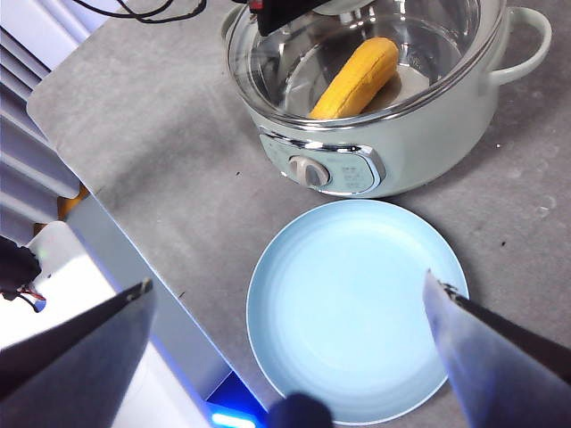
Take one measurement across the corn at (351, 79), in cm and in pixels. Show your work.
Actual span ≈ 4.2 cm
Edge pixels: (340, 71), (373, 96)
Apparent span = √((373 − 340)² + (96 − 71)²) = 41 px
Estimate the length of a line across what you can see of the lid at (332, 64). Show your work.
Actual span ≈ 21.3 cm
Edge pixels: (230, 68), (477, 59)
Apparent span = √((477 − 230)² + (68 − 59)²) = 247 px
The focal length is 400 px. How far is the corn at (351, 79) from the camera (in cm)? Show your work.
Distance from the camera = focal length × actual span ÷ apparent span = 400 × 4.2 ÷ 41 = 41.0 cm
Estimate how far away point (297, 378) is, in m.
0.360
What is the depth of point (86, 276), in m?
0.507
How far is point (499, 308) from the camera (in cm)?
34.0
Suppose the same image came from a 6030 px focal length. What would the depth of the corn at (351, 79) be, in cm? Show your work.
Distance from the camera = focal length × actual span ÷ apparent span = 6030 × 4.2 ÷ 41 = 617.7 cm
